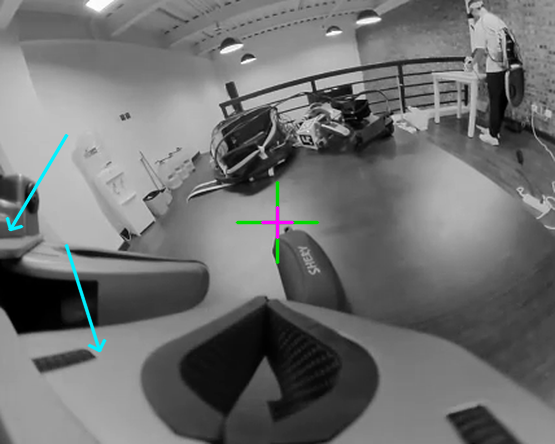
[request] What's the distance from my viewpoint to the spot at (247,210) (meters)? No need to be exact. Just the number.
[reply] 0.5
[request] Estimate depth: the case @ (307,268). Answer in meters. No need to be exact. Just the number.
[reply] 0.2
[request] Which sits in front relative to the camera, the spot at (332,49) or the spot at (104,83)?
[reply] spot at (104,83)
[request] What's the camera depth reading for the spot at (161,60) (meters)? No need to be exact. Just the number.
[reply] 2.7
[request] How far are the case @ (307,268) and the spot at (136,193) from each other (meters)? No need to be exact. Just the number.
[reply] 2.5
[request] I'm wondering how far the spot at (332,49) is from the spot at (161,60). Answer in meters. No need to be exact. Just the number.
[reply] 4.8
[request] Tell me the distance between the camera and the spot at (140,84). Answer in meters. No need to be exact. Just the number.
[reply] 2.3
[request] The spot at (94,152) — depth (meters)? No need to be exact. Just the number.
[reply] 1.5
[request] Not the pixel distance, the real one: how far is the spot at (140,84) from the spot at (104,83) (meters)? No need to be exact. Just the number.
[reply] 0.8
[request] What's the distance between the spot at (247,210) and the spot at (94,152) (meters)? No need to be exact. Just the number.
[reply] 2.2
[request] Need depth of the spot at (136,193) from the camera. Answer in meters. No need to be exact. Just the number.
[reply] 2.0
